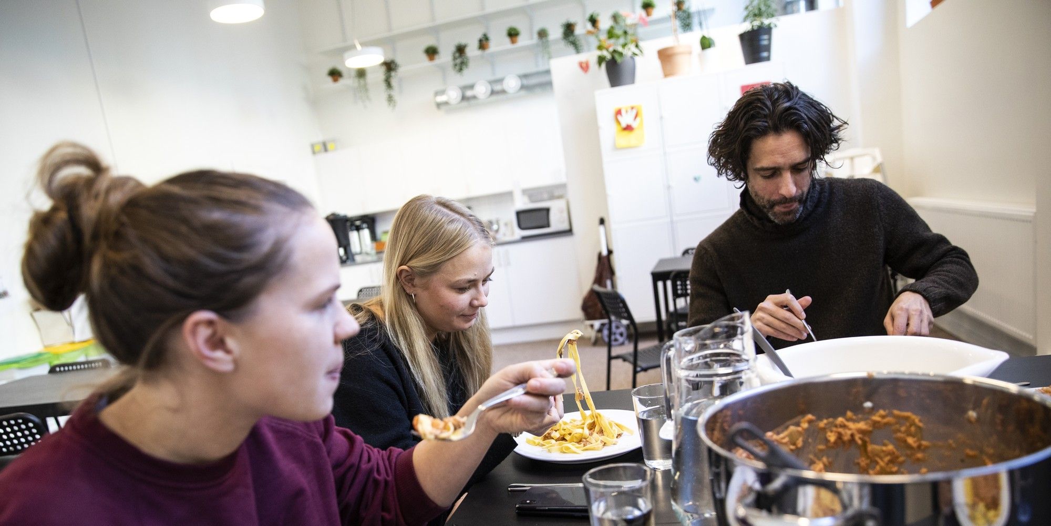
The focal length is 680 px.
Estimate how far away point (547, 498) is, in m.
1.012
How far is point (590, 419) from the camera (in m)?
1.287
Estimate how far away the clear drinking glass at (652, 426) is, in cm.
107.3
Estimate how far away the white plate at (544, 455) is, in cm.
120.8
